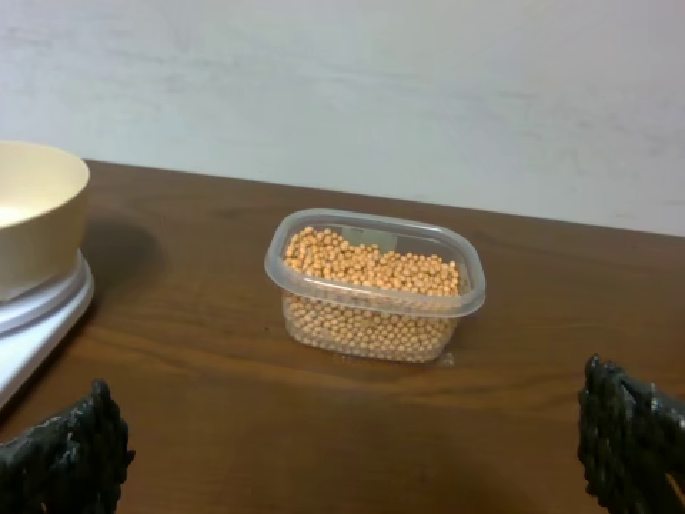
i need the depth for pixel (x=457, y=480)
About 0.275 m.
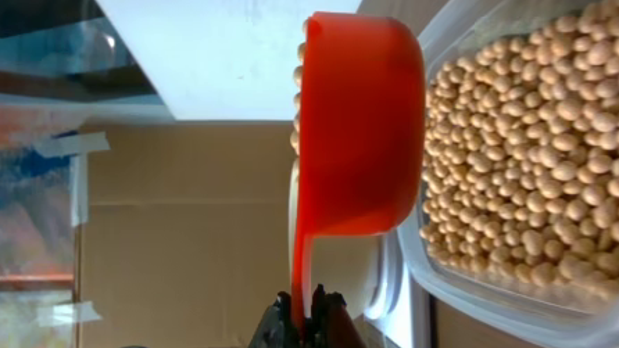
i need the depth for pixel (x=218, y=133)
About 1.222 m.
